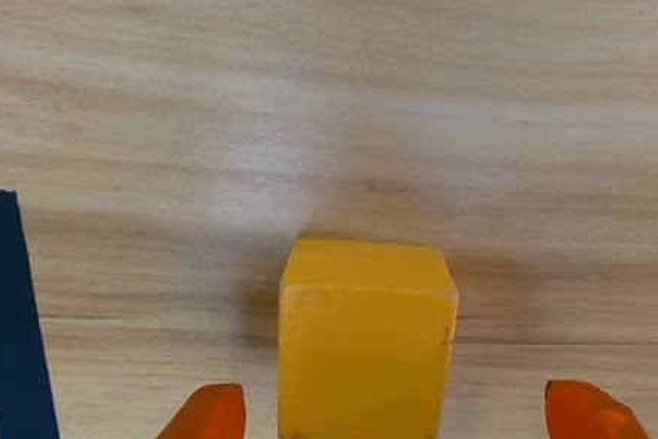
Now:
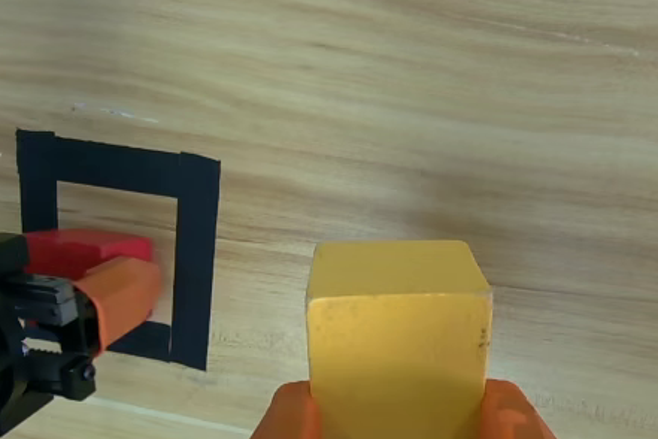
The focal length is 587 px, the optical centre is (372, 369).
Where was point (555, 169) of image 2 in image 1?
[585, 164]
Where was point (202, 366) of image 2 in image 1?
out of view
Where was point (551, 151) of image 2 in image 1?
[578, 136]
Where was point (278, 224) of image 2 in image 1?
[140, 287]
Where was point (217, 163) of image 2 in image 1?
[9, 196]
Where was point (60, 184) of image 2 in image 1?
out of view
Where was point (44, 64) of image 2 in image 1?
out of view
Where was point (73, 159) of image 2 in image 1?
out of view
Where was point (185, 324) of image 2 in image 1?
out of view
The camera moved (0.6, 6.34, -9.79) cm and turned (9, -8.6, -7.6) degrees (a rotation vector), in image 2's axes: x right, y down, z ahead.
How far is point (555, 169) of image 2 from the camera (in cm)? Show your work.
In image 1: (585, 164)
Lens distortion: small
Corrected for the turn = (585, 164) rotated by (-9, 8.6, 7.6) degrees = (701, 288)
Shift in x = 701 - 555 = 146 px
Pixels from centre = 701 - 372 = 329 px
Depth = (focal length × move right - pixels from centre × move ahead) / shift = (587 × 0.6 - 329 × (-9.79)) / 146 = (352.2 - (-3220.91)) / 146 = 3573.11 / 146 = 24.5 cm
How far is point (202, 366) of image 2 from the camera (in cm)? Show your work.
In image 1: out of view, so can't triangulate
Estimated depth ≈ 29.8 cm
